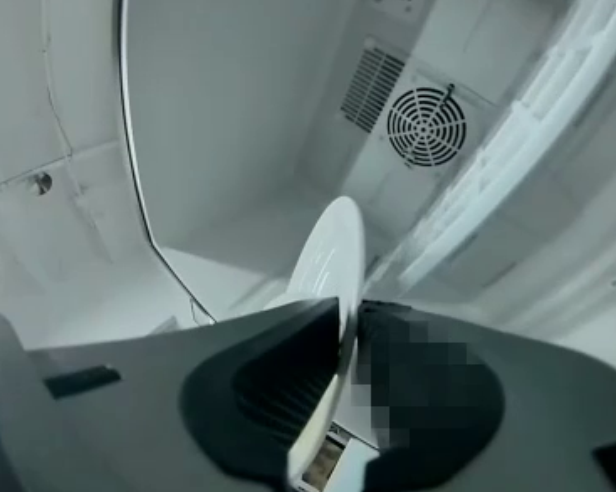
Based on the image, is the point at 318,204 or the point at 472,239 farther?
the point at 318,204

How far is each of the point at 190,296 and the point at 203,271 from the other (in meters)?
0.029

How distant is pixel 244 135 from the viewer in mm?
232

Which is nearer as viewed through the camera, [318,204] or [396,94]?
[396,94]

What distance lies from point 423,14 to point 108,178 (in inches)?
107.20

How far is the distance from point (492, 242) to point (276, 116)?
0.278 meters

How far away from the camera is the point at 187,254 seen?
267mm

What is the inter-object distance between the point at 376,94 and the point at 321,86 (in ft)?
0.228

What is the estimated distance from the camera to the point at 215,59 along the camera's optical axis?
0.478 feet

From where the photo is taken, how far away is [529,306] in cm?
24.9

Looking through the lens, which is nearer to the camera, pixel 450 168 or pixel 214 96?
pixel 214 96

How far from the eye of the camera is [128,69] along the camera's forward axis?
11.3 centimetres

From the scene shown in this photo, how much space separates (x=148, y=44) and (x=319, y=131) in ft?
0.734

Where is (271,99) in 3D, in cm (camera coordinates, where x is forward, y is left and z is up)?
(22.0, 4.0, 13.9)

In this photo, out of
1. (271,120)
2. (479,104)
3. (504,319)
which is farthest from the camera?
(504,319)

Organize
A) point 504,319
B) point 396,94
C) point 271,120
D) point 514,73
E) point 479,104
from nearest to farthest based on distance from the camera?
point 514,73 → point 479,104 → point 396,94 → point 271,120 → point 504,319

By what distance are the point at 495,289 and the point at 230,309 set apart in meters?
0.302

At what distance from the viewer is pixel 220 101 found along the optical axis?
0.591 ft

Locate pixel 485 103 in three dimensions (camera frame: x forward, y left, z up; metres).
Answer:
(0.166, -0.159, 0.119)

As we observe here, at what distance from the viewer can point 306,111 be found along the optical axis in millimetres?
277

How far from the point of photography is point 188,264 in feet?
0.865

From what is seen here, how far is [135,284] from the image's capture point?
116.89 inches

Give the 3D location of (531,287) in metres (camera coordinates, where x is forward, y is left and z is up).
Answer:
(0.240, -0.255, -0.066)
